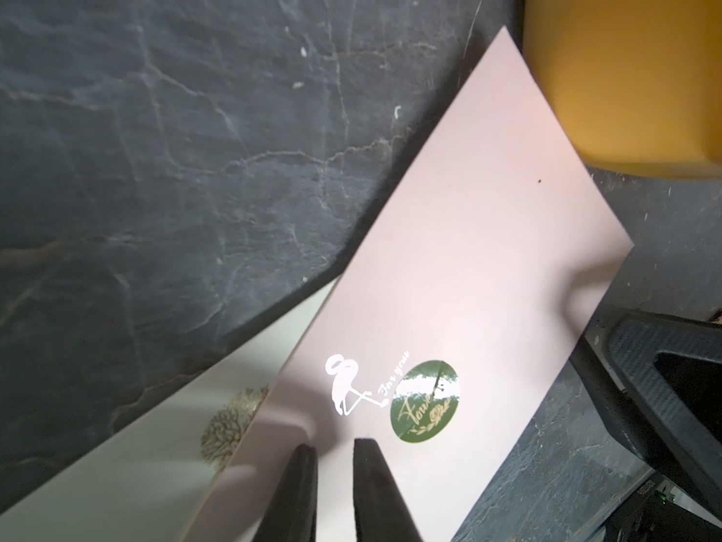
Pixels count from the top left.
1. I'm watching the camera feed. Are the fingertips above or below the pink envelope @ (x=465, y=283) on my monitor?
Below.
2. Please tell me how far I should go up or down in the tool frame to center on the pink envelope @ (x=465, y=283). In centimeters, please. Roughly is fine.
Up by 4 centimeters.
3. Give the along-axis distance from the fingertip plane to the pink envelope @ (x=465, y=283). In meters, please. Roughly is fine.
0.04 meters.
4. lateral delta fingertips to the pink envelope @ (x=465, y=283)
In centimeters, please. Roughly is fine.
Right by 5 centimeters.
